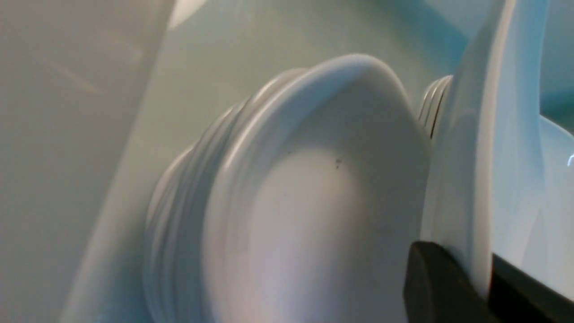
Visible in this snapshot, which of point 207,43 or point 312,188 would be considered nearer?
point 312,188

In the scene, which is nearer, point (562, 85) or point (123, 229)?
point (123, 229)

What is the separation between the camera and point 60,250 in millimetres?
174

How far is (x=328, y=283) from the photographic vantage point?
7.30 inches

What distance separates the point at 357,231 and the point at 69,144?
13.7cm

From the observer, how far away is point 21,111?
0.564ft

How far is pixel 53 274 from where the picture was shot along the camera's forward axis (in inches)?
6.78

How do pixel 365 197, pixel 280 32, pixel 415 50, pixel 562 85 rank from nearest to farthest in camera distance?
pixel 365 197 < pixel 280 32 < pixel 415 50 < pixel 562 85

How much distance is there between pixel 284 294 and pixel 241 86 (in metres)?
0.13

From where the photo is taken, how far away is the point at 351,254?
0.19 meters

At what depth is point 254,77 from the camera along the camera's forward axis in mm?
247

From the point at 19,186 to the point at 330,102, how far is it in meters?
0.13

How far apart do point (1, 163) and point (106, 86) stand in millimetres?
55

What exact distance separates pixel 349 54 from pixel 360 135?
136 mm

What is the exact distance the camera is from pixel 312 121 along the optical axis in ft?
0.56

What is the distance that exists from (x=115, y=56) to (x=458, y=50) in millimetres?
326

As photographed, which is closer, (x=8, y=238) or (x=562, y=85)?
(x=8, y=238)

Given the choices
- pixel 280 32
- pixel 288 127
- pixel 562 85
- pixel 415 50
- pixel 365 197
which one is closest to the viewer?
pixel 288 127

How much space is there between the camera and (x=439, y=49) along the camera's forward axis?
38.3 cm

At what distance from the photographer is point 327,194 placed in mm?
187

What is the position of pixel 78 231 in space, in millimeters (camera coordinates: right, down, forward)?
(-95, 27, 180)

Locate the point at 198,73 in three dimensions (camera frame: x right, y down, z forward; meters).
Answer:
(-0.053, -0.053, 0.225)

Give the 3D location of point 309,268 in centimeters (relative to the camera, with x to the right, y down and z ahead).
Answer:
(0.6, 4.4, 17.9)
